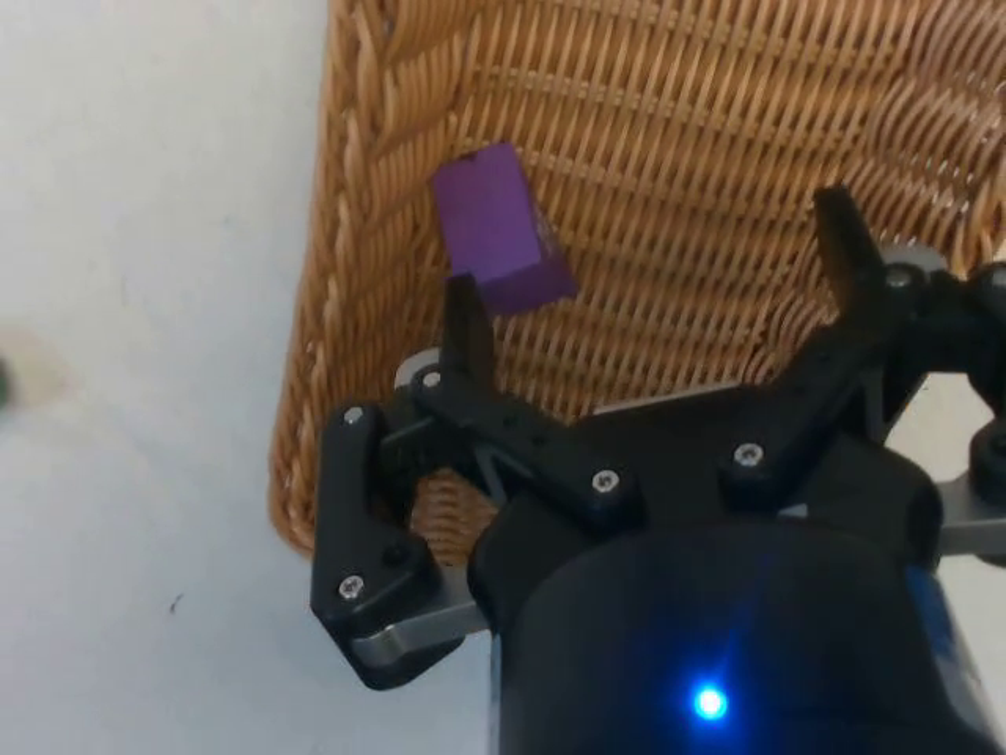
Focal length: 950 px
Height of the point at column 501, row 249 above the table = 3.9 cm
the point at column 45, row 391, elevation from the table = 0.0 cm
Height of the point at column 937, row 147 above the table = 3.3 cm
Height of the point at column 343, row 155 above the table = 6.1 cm
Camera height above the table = 31.2 cm
